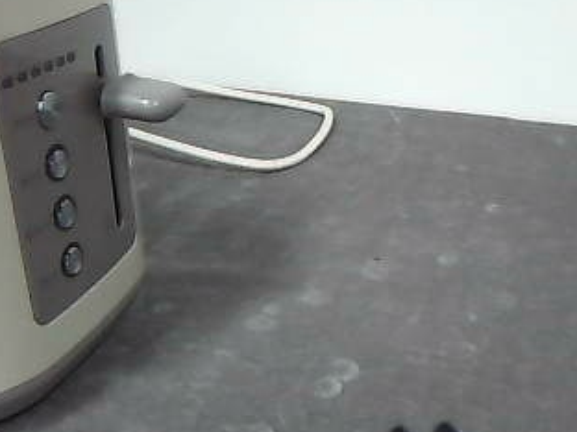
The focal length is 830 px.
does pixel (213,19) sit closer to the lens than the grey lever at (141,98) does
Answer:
nope
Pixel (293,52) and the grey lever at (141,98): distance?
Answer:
432 millimetres
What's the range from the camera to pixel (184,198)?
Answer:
571 millimetres
